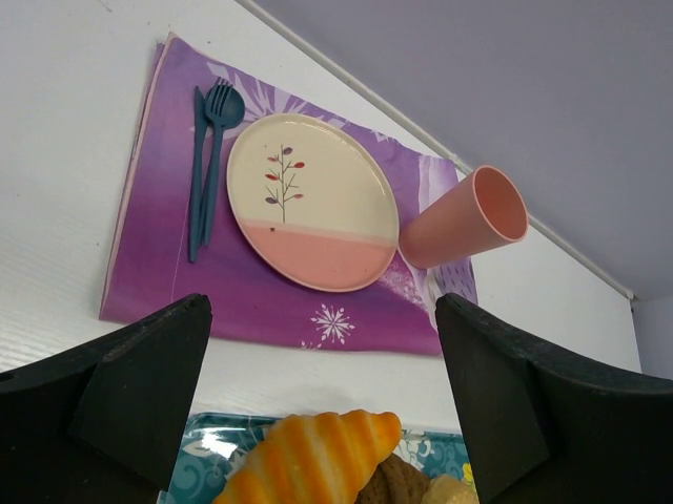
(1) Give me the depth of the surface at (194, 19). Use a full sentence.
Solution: The surface at (194, 19) appears at a camera distance of 449 millimeters.
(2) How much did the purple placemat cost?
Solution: I can't tell its price from what I see.
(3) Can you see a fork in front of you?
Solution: Yes, a dark teal one.
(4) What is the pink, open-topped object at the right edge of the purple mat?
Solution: It is a pink cup.
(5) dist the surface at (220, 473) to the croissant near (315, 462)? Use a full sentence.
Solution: A string stretched from the surface at (220, 473) to the croissant near (315, 462) would measure 78 millimeters.
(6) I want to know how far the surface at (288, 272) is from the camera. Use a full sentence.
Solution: The distance from the camera to the surface at (288, 272) is 389 millimeters.
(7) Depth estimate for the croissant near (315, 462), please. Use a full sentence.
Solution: In camera coordinates, the croissant near (315, 462) has a depth of 281 millimeters.
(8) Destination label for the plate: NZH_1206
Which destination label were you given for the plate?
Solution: NZH_1206
